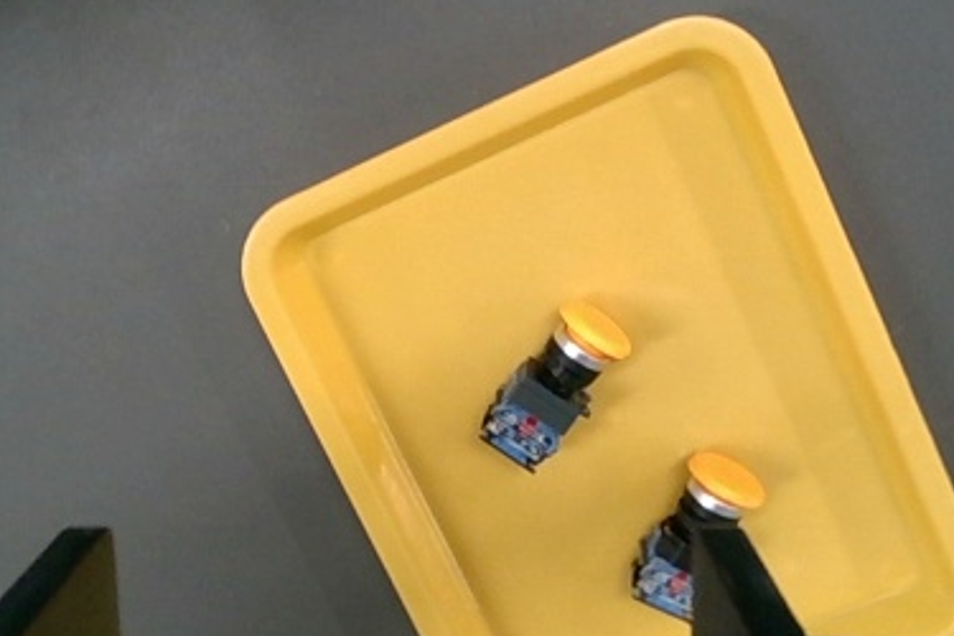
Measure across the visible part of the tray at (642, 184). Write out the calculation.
Physical size ≈ 26.2 cm
Opposite edges: (373, 541), (877, 308)
Apparent size = √((877 - 373)² + (541 - 308)²) = 555 px
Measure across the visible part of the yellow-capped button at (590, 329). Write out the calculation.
Physical size ≈ 3.7 cm
Opposite edges: (561, 307), (624, 355)
Apparent size = √((624 - 561)² + (355 - 307)²) = 79 px
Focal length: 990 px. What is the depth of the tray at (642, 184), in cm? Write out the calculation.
Distance from the camera = focal length × physical size / apparent size = 990 × 26.2 / 555 = 46.7 cm
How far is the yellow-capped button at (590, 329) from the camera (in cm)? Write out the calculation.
Distance from the camera = focal length × physical size / apparent size = 990 × 3.7 / 79 = 46.4 cm
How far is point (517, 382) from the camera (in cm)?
46.2
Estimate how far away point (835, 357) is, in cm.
47.3
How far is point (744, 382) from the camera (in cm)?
48.1
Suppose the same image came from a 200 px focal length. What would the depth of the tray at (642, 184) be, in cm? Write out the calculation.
Distance from the camera = focal length × physical size / apparent size = 200 × 26.2 / 555 = 9.4 cm
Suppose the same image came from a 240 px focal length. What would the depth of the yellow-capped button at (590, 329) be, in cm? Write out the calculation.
Distance from the camera = focal length × physical size / apparent size = 240 × 3.7 / 79 = 11.2 cm
